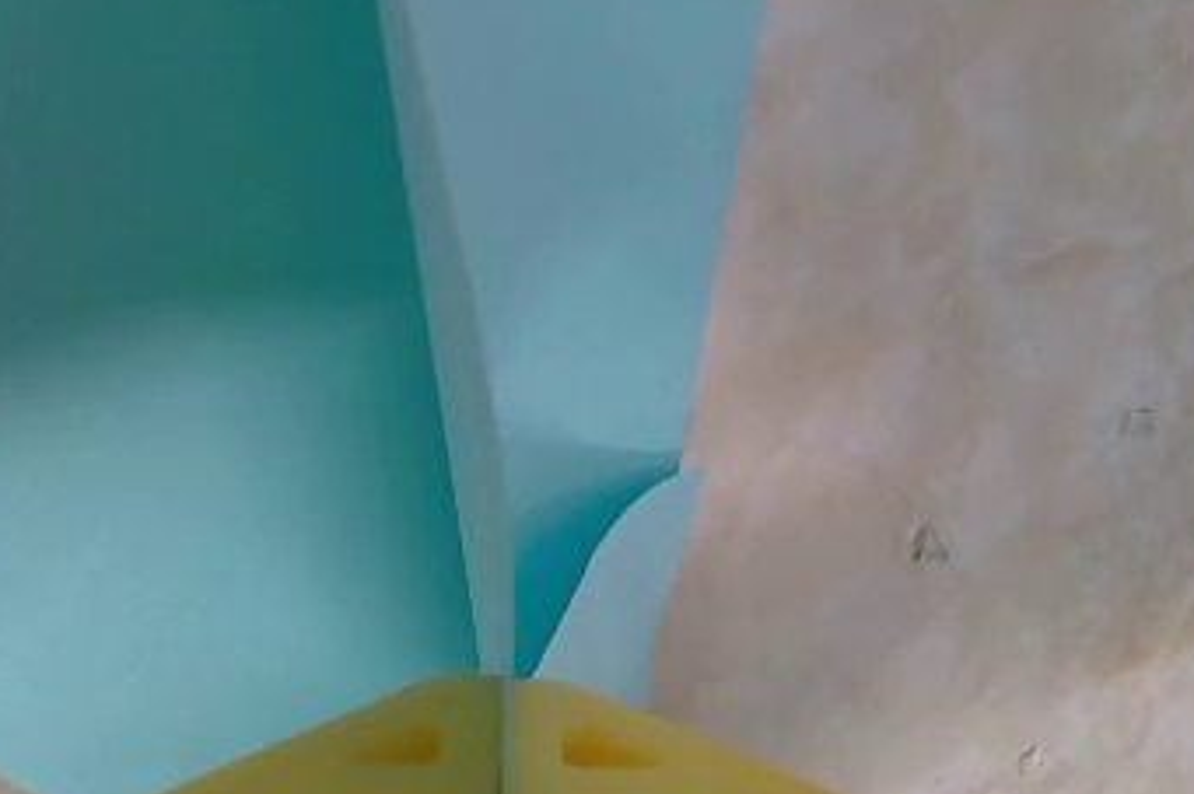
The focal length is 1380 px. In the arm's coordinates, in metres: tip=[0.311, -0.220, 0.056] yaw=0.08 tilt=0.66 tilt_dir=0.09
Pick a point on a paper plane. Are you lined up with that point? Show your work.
Paper plane: pixel (96, 166)
Going straight down, the gripper lands at: (231, 480)
Error right in the picture ≈ -0.009 m
Error up in the picture ≈ 0.031 m
Picture right, in the arm's axes = (cos(yaw), sin(yaw)) = (cos(0.08), sin(0.08)) = (0.997, 0.080)
Picture up, in the arm's axes = (-sin(yaw), cos(yaw)) = (-0.080, 0.997)
Move = error right · picture right + error up · picture up = -0.009 · (0.997, 0.080) + 0.031 · (-0.080, 0.997) = (-0.011, 0.030) m
New position = tip + move = (0.311, -0.220) + (-0.011, 0.030) = (0.300, -0.190) m
Length of the move = √((-0.011)² + 0.030²) = 0.032 m
Lined up (within 0.02 m)? 0.032 ≥ 0.02, so no
